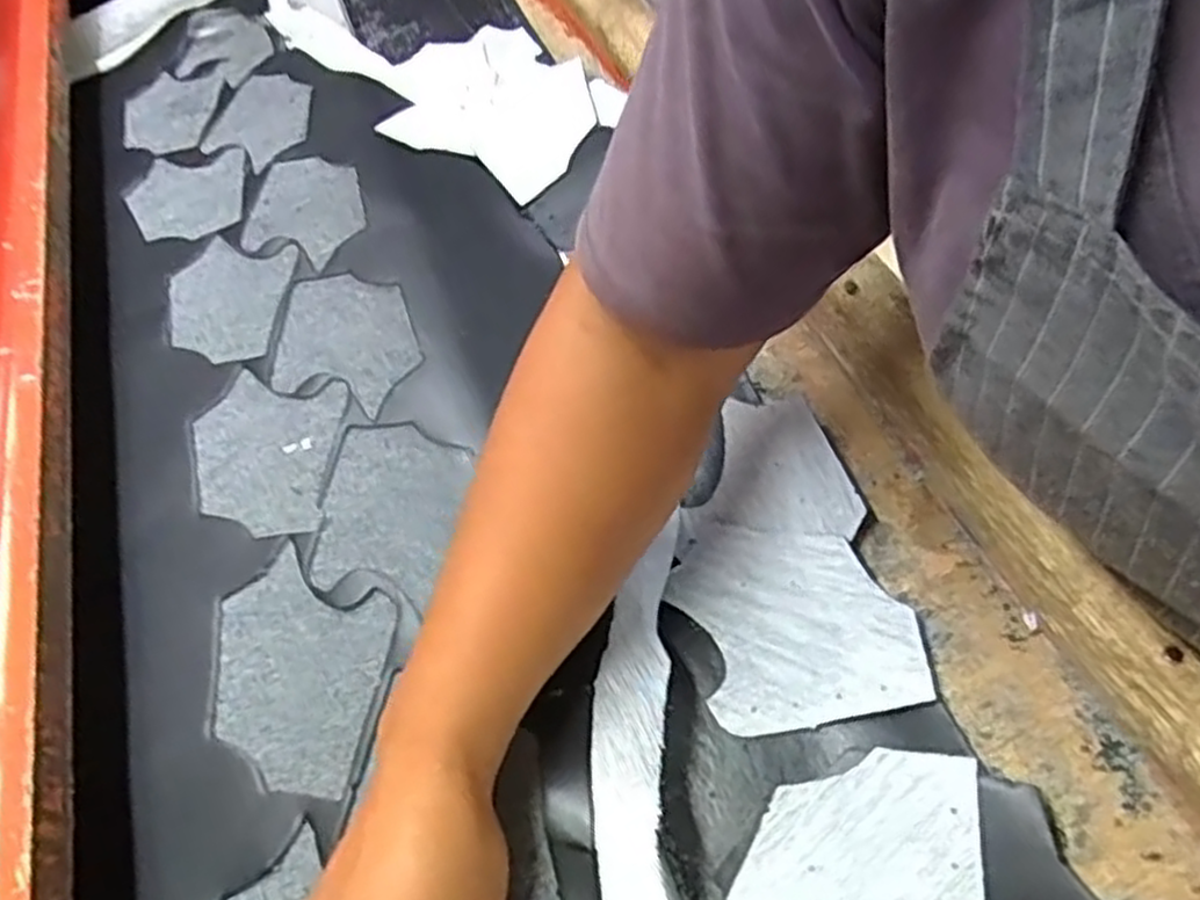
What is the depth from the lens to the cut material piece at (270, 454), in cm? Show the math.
Edges: (251, 372), (252, 535)
True size across the view ≈ 10.0 cm
Size in the image = √((252 − 251)² + (535 − 372)²) = 163 px
Focal length ≈ 850 px
Depth = focal length × true size / size in the image = 850 × 10.0 / 163 = 52.1 cm
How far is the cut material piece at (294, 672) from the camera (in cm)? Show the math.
Edges: (291, 543), (291, 793)
True size across the view ≈ 12.9 cm
Size in the image = 793 − 543 = 250 px
Depth = focal length × true size / size in the image = 850 × 12.9 / 250 = 43.9 cm
